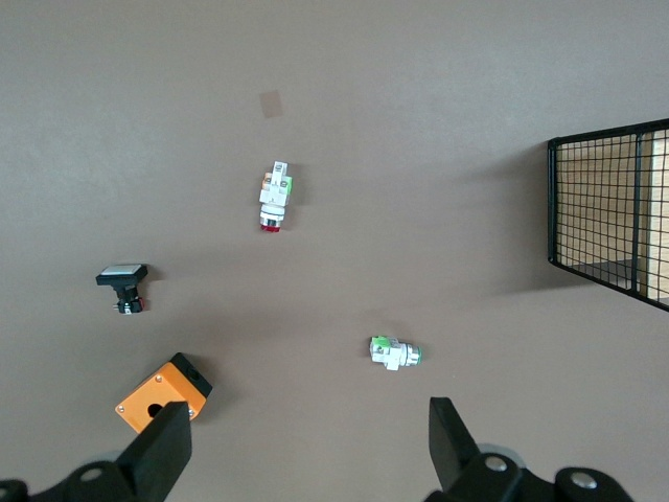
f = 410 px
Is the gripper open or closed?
The gripper is open.
Now determine: the point near (277, 196) or point (351, 384), which is farther from the camera?
I'd go with point (351, 384).
Depth-wise, point (446, 446) or the point near (122, 286): which comes first?
Point (446, 446) sits closer.
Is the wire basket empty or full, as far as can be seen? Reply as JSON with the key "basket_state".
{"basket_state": "empty"}
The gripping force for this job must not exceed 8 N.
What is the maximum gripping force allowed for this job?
8 N
Please tell me whether the orange block near (163, 393) or point (623, 395) is farther from the camera.
Point (623, 395) lies farther out.
does the camera sit more than 100 cm from the point near (393, 352)
(Y/N)
N
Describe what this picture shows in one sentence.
A plain grey-beige surface seen from above holds two small white parts with green details, a small black part and an orange and black block, with a black wire basket at the right and dark gripper fingers at the bottom.
